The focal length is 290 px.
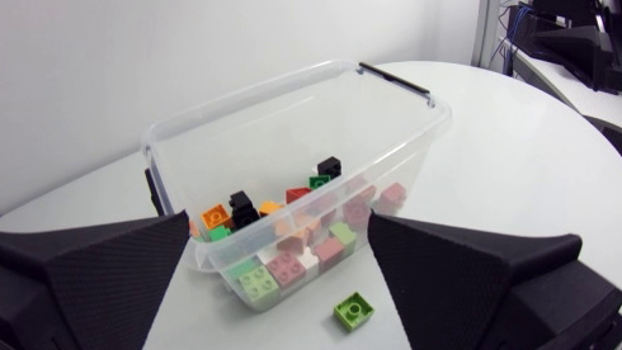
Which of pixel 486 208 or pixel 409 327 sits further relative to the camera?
pixel 486 208

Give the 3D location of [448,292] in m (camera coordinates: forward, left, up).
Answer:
(0.060, -0.034, -0.029)

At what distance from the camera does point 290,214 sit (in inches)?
7.15

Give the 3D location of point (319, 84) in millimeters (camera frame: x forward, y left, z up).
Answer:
(366, -12, 119)

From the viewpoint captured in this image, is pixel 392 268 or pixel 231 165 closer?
pixel 392 268

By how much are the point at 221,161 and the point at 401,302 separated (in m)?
0.290

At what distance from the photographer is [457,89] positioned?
27.07 inches

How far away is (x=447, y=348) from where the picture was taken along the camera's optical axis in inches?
2.22

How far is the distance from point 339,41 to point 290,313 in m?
0.660

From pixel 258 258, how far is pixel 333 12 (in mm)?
643

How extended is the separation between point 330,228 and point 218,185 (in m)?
0.164

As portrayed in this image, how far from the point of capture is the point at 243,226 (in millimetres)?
349

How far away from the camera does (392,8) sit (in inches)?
29.66

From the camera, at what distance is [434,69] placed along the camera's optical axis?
79.2 cm

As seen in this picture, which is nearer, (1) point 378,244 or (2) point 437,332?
(2) point 437,332

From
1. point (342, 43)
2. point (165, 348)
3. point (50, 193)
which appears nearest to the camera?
point (165, 348)

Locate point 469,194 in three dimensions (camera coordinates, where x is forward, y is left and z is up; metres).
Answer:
(0.418, -0.257, -0.037)

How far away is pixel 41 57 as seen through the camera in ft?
0.999

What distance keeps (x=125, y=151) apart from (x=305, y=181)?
1.299 ft

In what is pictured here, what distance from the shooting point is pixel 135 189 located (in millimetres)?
440

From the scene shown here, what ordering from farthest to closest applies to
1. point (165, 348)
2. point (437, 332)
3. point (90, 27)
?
1. point (90, 27)
2. point (165, 348)
3. point (437, 332)

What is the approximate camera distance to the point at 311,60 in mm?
687

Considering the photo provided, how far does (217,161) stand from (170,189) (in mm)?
132
